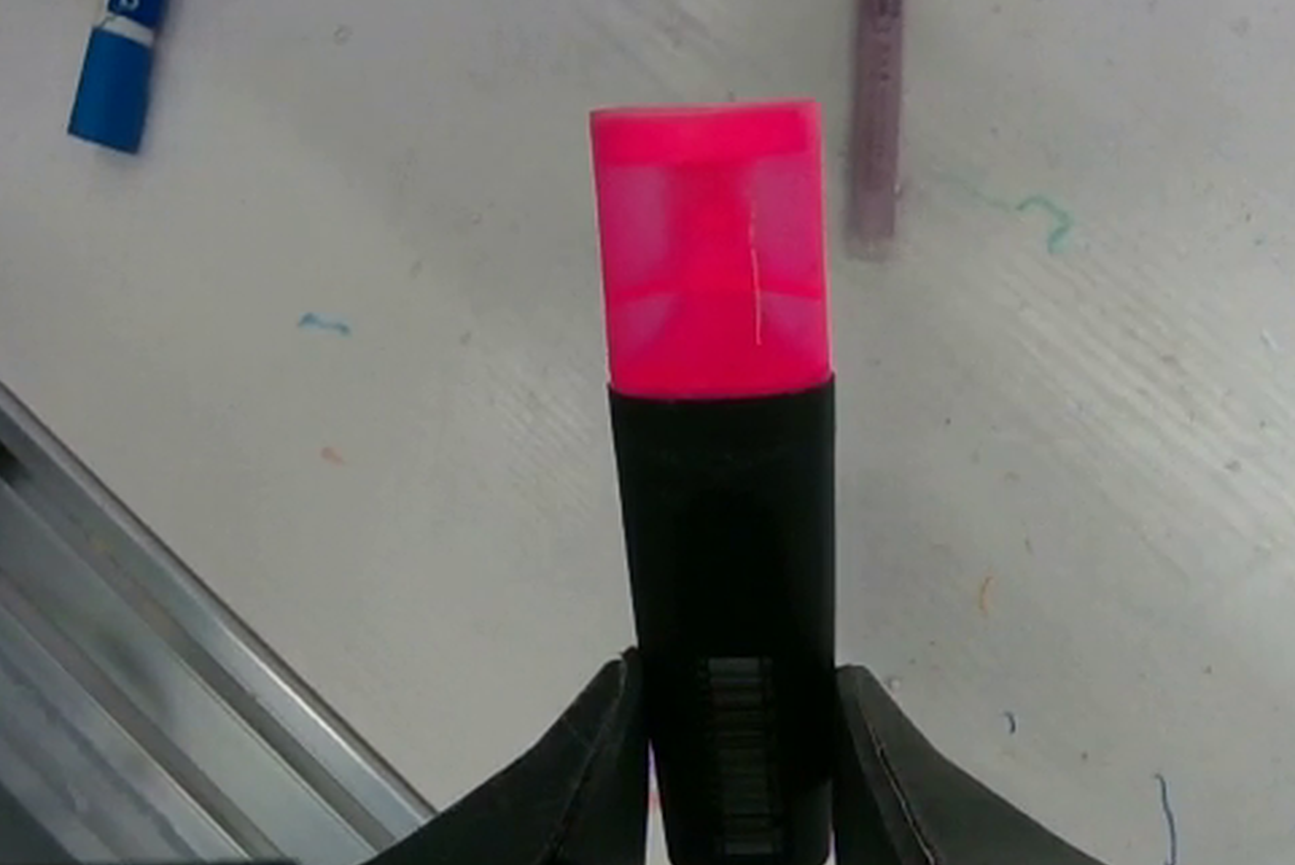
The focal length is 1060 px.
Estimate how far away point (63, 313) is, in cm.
31.1
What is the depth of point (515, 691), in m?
0.290
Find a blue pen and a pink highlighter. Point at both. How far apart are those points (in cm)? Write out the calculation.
Blue pen: at (111, 106), depth: about 29.3 cm
Pink highlighter: at (709, 192), depth: about 11.3 cm
Offset across the image: about 19.0 cm
Depth offset = 29.3 - 11.3 = 18.0 cm
Straight-line distance = sqrt(offset across the image^2 + depth offset^2) = sqrt(19.0^2 + 18.0^2) = 26.2 cm
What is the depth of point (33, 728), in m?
0.313
